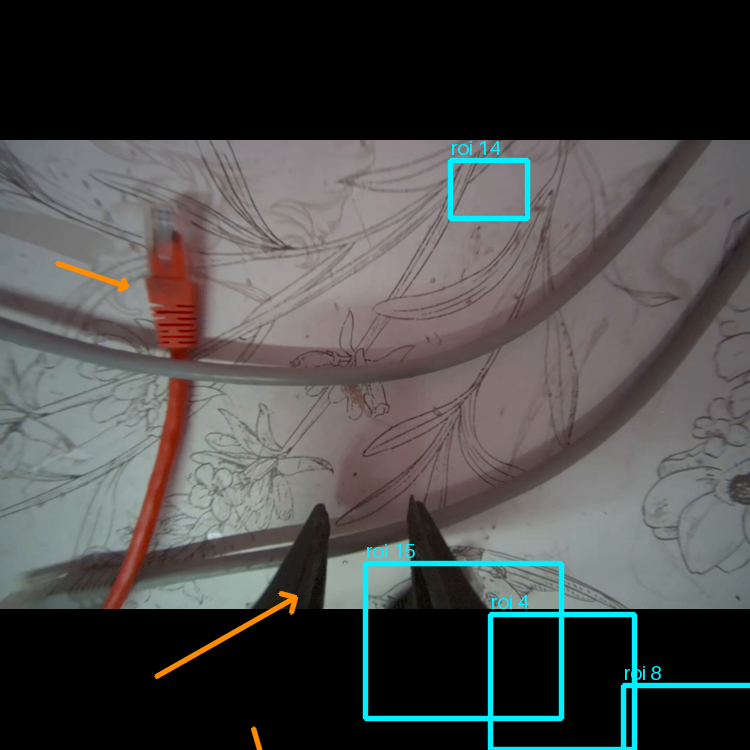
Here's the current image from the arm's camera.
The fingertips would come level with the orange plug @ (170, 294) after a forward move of 2.8 cm.
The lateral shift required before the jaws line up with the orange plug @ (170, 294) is 6.4 cm left.
